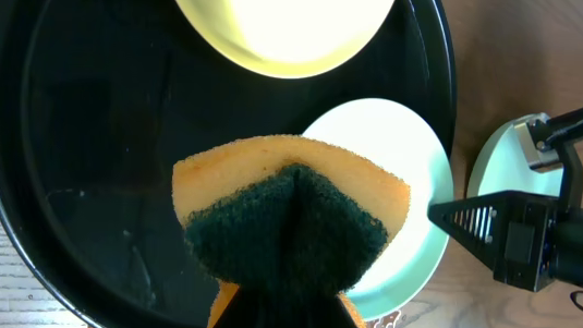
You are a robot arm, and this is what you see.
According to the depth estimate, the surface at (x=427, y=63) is 34.1 centimeters from the camera.
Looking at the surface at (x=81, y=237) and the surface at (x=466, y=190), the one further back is the surface at (x=466, y=190).
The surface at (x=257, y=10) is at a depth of 24.2 centimeters.
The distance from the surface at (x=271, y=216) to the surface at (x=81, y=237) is 20.1 centimeters.
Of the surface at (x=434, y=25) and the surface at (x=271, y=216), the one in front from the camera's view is the surface at (x=271, y=216).
